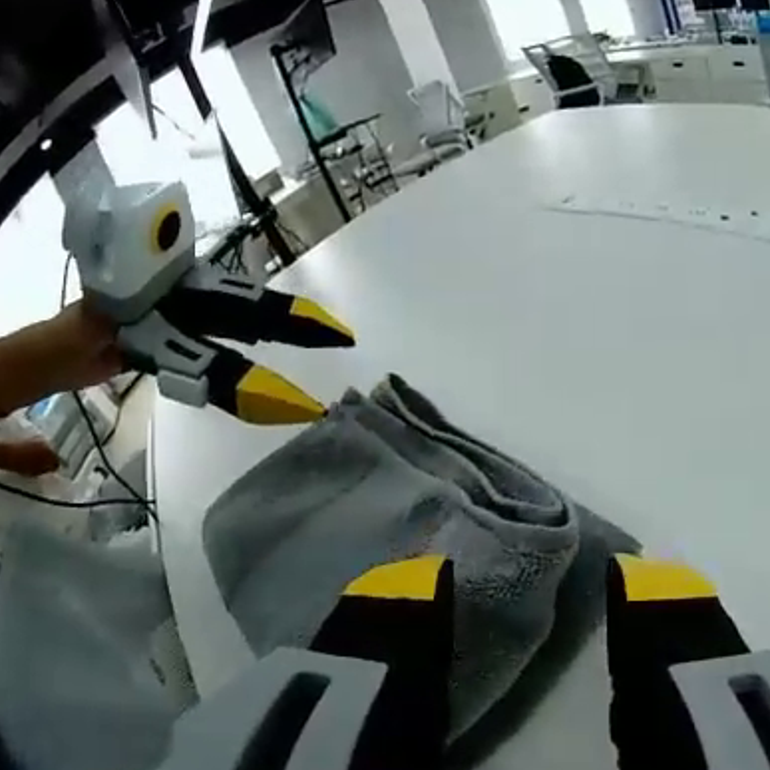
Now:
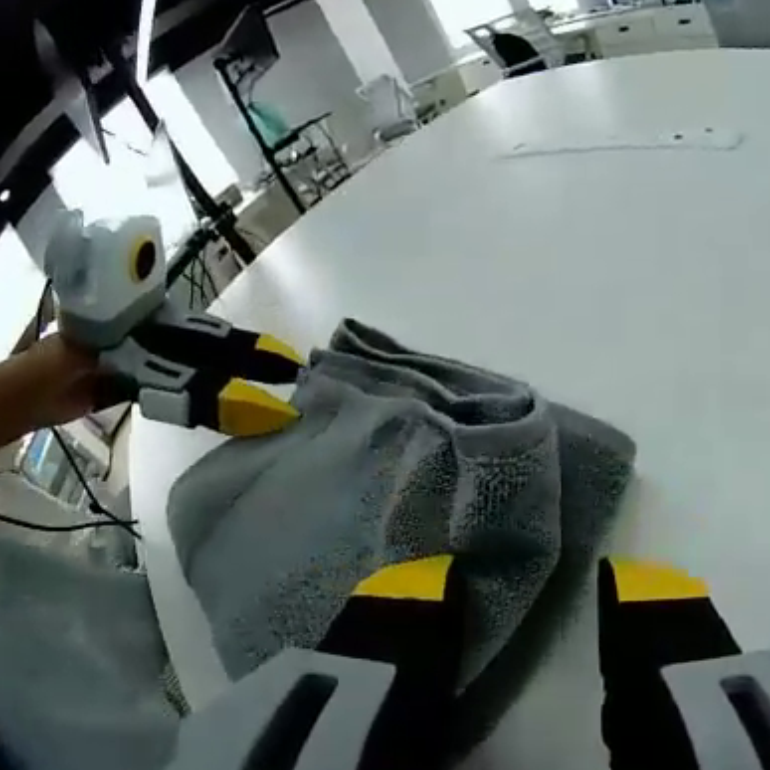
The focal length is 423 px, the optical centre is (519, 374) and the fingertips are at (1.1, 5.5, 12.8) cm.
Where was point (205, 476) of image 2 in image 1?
[241, 511]
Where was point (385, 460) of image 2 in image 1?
[420, 536]
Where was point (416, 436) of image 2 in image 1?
[454, 519]
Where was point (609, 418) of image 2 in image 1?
[623, 523]
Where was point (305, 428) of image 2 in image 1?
[338, 479]
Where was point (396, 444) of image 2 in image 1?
[434, 522]
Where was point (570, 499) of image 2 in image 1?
[577, 582]
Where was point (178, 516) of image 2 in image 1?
[214, 545]
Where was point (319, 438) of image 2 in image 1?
[353, 494]
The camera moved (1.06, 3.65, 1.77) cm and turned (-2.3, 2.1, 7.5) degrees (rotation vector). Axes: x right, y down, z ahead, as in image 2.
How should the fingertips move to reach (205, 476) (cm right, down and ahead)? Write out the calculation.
Same point in image 1: (241, 511)
Lens distortion: too large to triangulate
Depth ≈ 17.1 cm
Right of the camera ≈ -16.3 cm
Down from the camera ≈ 5.4 cm
Offset = (right, down, depth) - fingertips = (-16.3, 5.4, 17.1) - (1.1, 5.5, 12.8) = (-17.4, -0.1, 4.3) cm
Would the fingertips close on that exact spot? no
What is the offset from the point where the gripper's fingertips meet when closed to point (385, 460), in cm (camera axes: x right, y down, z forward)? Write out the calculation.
Same point in image 1: (420, 536)
Lens distortion: too large to triangulate
Depth ≈ 14.2 cm
Right of the camera ≈ -4.7 cm
Down from the camera ≈ 3.1 cm
Offset = (right, down, depth) - fingertips = (-4.7, 3.1, 14.2) - (1.1, 5.5, 12.8) = (-5.8, -2.4, 1.4) cm
Would the fingertips close on that exact spot? no
